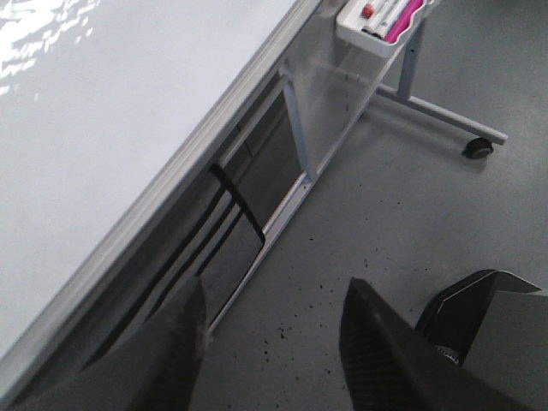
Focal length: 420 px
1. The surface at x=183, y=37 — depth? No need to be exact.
As far as I can tell, the surface at x=183, y=37 is 31 cm from the camera.
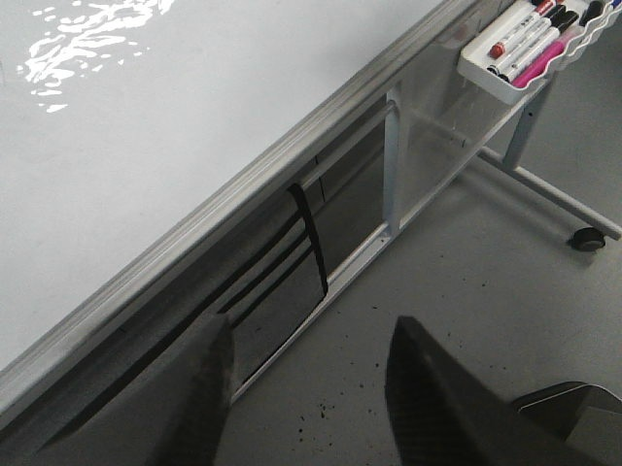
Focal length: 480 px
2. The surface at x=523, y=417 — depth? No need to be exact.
As far as I can tell, the surface at x=523, y=417 is 7 cm from the camera.
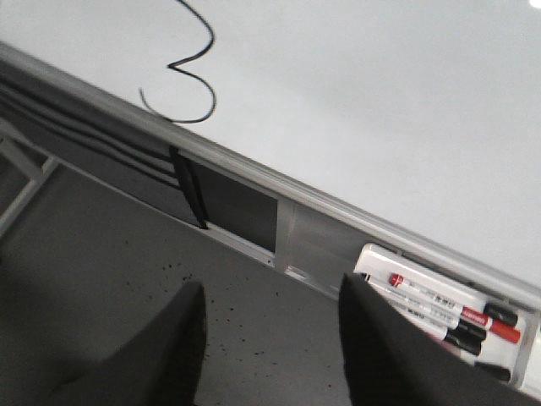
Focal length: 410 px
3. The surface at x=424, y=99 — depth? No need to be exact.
As far as I can tell, the surface at x=424, y=99 is 28 cm from the camera.
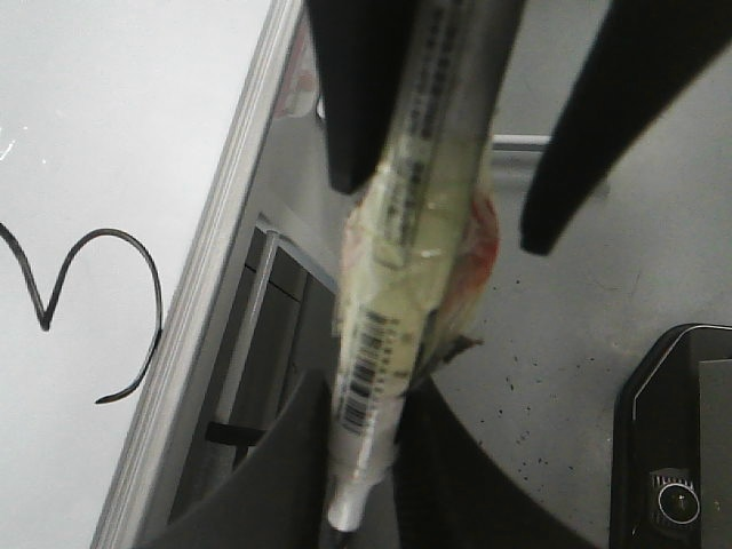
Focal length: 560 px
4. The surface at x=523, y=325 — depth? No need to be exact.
As far as I can tell, the surface at x=523, y=325 is 104 cm from the camera.
